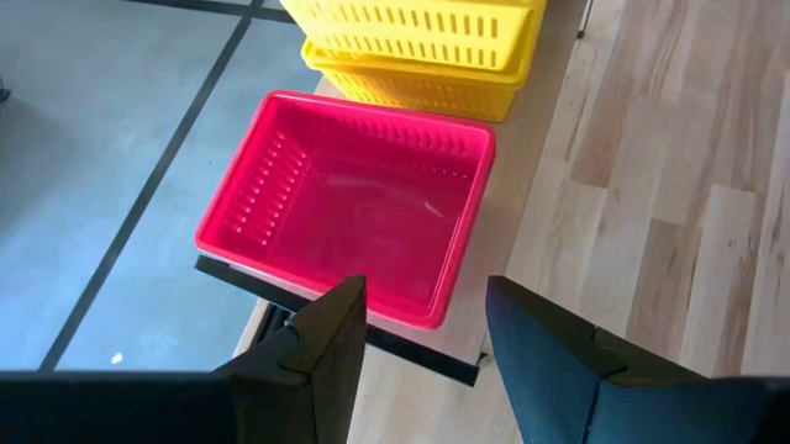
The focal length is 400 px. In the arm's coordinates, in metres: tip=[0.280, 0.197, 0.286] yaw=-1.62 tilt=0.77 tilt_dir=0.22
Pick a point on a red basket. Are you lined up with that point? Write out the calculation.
Red basket: pixel (358, 211)
Where the gripper would land if lowered straight down: (477, 348)
Error right in the image ~ -0.076 m
Error up in the image ~ 0.095 m
Image right, in the arm's axes = (cos(yaw), sin(yaw)) = (cos(-1.62), sin(-1.62)) = (-0.049, -0.999)
Image up, in the arm's axes = (-sin(yaw), cos(yaw)) = (0.999, -0.049)
Move = error right * image right + error up * image up = -0.076 * (-0.049, -0.999) + 0.095 * (0.999, -0.049) = (0.099, 0.071) m
New position = tip + move = (0.280, 0.197) + (0.099, 0.071) = (0.379, 0.268) m
Distance to move = sqrt(0.099**2 + 0.071**2) = 0.122 m
Lined up (within 0.02 m)? 0.122 >= 0.02, so no
